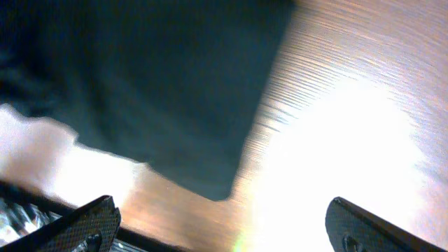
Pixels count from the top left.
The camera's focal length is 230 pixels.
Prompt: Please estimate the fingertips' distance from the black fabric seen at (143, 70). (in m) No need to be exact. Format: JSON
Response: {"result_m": 0.14}

